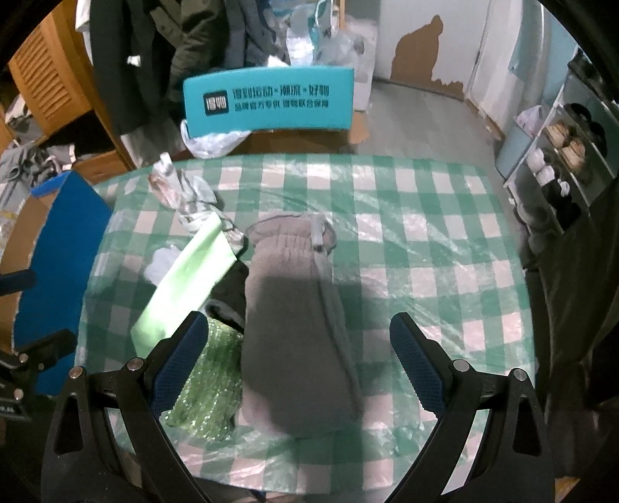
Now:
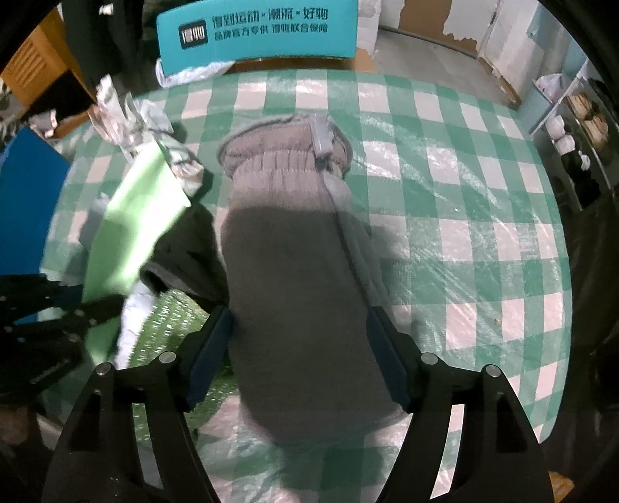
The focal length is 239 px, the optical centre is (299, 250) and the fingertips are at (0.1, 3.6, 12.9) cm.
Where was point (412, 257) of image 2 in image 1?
[390, 296]
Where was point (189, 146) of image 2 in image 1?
[228, 215]
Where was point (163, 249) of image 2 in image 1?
[221, 292]
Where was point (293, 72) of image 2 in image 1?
[304, 156]
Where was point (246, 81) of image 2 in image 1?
[268, 163]
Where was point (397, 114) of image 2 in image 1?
[381, 189]
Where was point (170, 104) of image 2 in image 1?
[207, 174]
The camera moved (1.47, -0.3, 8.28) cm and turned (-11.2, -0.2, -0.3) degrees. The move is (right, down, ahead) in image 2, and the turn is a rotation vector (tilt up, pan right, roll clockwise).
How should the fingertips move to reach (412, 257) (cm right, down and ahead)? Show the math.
Match in image 1: (390, 296)
Lens distortion: small
Without the rotation = (390, 296) rotated by (11.2, 0.2, 0.3) degrees = (389, 249)
Shift in x = 389 − 412 = -23 px
Pixels from centre = 389 − 299 = 90 px
Depth = (focal length × move right − pixels from centre × move ahead) ÷ shift = (239 × 1.47 − 90 × 8.28) ÷ (-23) = (351.33 − 745.2) ÷ (-23) = -393.87 ÷ (-23) = 17.1 cm
Right of the camera ≈ 8.8 cm
Down from the camera ≈ 0.6 cm
Offset = (right, down, depth) − fingertips = (8.8, 0.6, 17.1) − (0.1, 3.6, 12.9) = (8.7, -3.0, 4.2) cm
Would the fingertips close on that exact spot? no
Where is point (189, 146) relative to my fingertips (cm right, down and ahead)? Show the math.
Match in image 1: (228, 215)
Lens distortion: too large to triangulate
Depth ≈ 19.5 cm
Right of the camera ≈ -10.5 cm
Down from the camera ≈ -9.9 cm
Offset = (right, down, depth) − fingertips = (-10.5, -9.9, 19.5) − (0.1, 3.6, 12.9) = (-10.6, -13.5, 6.6) cm
Would the fingertips close on that exact spot? no
